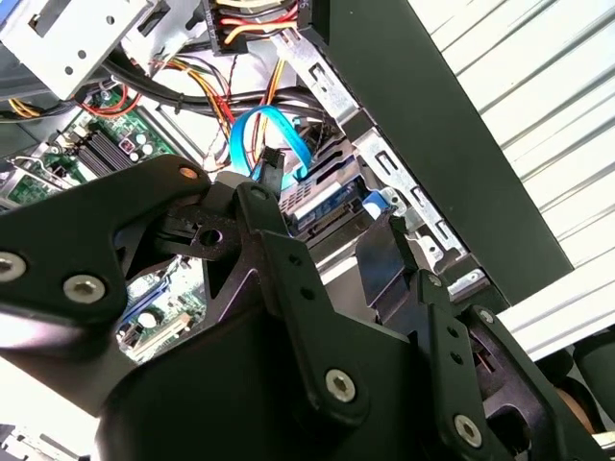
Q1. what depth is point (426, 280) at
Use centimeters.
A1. around 11.9 cm

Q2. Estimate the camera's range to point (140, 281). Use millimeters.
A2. around 399 mm

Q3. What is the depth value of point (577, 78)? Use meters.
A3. around 0.311 m

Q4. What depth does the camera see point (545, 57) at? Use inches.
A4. around 12.0 in

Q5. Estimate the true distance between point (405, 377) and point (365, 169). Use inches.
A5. around 5.5 in

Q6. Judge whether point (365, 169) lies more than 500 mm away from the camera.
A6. no

